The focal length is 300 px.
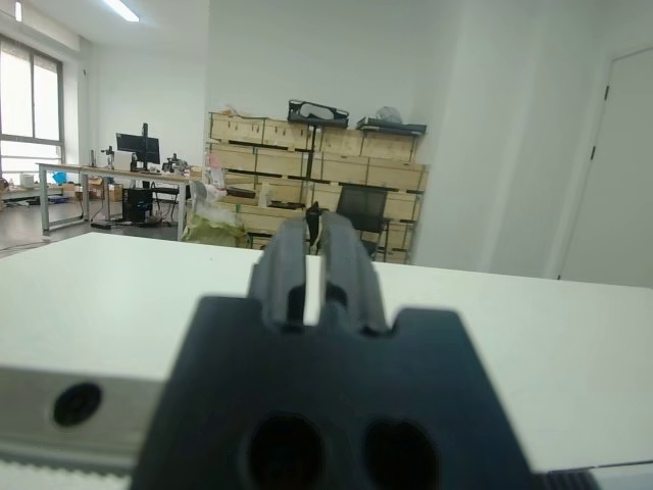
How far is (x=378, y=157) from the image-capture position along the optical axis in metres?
2.593

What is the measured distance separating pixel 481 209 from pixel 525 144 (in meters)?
0.514

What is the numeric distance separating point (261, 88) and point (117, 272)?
2.685 metres

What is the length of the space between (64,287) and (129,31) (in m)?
4.453

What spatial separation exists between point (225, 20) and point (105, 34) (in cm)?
210.2

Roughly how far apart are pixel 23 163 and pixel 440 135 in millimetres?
4843

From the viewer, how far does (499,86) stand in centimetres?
205.3

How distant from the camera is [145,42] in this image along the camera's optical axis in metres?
3.632

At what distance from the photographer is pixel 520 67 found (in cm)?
201.3

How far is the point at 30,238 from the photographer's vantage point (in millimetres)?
2518

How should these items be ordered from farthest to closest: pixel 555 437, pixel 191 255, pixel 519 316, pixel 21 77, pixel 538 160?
pixel 21 77, pixel 538 160, pixel 191 255, pixel 519 316, pixel 555 437

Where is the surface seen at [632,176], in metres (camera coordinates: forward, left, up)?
(1.590, -1.771, 0.386)

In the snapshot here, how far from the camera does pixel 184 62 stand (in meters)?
3.696

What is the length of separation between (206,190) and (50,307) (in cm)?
210.7

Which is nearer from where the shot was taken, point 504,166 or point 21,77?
point 504,166

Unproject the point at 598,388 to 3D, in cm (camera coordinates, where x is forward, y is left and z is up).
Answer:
(31.3, -31.0, -15.2)

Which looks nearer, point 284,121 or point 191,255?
point 191,255

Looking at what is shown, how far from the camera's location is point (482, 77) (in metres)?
2.063

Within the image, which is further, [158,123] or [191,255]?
[158,123]

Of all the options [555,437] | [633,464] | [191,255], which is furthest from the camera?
[191,255]

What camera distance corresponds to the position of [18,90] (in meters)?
3.581

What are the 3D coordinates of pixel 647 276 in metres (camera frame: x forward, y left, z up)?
(1.448, -1.699, -0.148)

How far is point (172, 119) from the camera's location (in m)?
3.824
